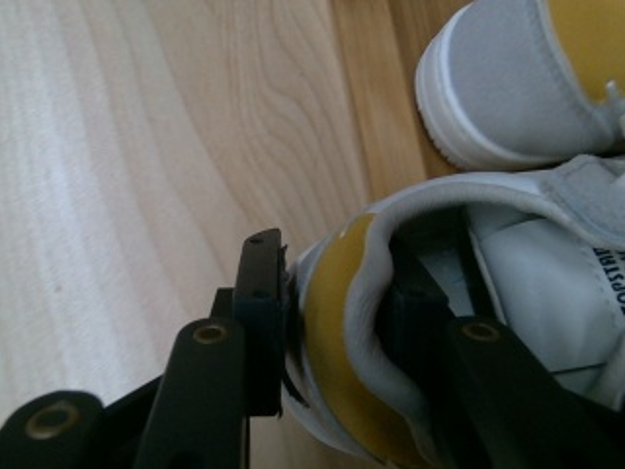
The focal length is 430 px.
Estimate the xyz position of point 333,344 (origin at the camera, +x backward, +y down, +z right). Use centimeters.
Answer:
(-7.9, 2.0, 0.4)

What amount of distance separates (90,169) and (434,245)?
0.114 m

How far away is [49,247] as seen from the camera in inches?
5.28

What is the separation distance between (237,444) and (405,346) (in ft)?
0.124

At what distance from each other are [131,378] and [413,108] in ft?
0.452

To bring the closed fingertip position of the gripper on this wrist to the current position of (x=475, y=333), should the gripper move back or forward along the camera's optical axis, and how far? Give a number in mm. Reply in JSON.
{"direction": "back", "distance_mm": 42}

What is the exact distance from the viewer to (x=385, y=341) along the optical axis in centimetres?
8.1

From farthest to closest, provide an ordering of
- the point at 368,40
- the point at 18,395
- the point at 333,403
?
the point at 368,40
the point at 18,395
the point at 333,403

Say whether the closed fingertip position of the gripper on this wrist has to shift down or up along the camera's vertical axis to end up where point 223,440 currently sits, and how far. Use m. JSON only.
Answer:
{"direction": "down", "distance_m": 0.018}

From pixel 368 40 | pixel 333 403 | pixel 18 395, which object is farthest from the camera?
pixel 368 40

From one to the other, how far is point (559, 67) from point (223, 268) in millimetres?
115

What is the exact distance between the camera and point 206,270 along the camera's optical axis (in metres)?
0.143

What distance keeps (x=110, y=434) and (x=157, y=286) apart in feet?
0.277

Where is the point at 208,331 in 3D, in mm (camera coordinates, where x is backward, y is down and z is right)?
(-70, 16, -18)

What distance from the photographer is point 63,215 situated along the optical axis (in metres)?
0.136

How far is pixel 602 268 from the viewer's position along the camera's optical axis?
88 millimetres

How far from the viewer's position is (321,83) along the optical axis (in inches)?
6.37

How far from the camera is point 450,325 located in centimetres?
7.1

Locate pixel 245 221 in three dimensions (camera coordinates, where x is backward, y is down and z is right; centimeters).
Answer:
(-14.9, -0.4, -2.4)

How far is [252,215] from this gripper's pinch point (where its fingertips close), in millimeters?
45

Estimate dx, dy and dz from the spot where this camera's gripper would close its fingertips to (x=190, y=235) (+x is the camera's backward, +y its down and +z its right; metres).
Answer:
(-0.031, -0.006, -0.044)

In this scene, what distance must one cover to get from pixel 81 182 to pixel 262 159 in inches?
2.47

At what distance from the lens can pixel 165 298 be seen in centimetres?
13.9

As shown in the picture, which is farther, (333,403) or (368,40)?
(368,40)

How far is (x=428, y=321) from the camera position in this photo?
0.244ft

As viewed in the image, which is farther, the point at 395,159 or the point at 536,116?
the point at 395,159
